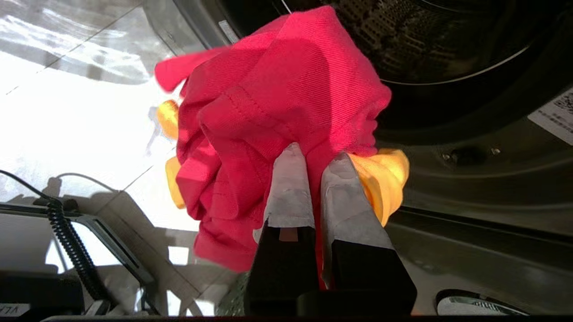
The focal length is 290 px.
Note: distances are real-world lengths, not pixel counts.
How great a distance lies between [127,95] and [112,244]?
16.02 inches

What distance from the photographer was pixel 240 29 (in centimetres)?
47.7

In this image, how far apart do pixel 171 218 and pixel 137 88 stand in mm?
353

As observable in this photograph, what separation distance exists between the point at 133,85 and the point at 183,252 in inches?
18.06

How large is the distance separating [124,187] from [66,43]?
386 millimetres

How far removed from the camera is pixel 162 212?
0.750 m

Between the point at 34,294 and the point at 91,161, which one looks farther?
the point at 91,161

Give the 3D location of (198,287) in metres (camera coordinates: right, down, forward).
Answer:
(-0.235, 0.340, 0.766)

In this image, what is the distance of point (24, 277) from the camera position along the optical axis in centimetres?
46.8

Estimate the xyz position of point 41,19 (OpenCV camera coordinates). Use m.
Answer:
(-0.597, -0.344, 0.704)

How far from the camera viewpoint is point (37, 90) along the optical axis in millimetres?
689

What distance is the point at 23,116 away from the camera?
678 mm

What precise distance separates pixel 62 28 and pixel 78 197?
42.3cm

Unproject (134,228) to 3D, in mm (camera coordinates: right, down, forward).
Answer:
(-387, 176, 734)

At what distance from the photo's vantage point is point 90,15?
734 millimetres

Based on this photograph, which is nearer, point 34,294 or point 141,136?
point 34,294

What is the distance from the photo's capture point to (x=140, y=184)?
0.742 m

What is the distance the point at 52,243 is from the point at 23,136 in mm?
357

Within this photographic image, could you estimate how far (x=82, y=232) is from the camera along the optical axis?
495 mm

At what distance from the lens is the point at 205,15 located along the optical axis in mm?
496

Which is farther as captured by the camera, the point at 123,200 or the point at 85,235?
the point at 123,200
